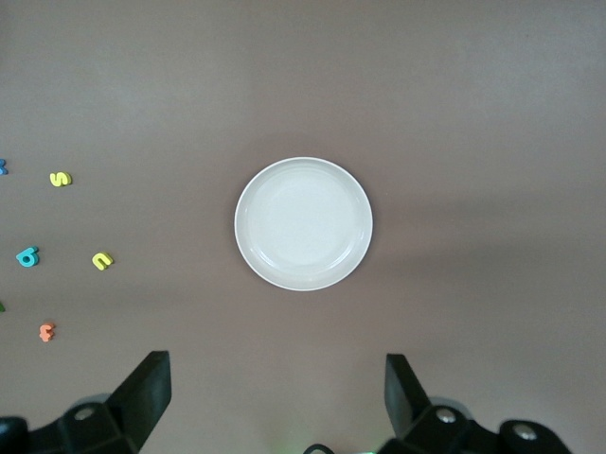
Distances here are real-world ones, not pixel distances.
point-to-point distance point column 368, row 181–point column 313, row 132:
105 mm
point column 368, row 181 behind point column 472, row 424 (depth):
429 mm
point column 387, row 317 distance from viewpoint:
584 mm
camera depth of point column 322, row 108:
510 mm
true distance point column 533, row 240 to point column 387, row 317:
250 mm
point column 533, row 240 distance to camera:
553 mm
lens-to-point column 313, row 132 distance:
518 mm
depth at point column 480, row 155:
523 mm
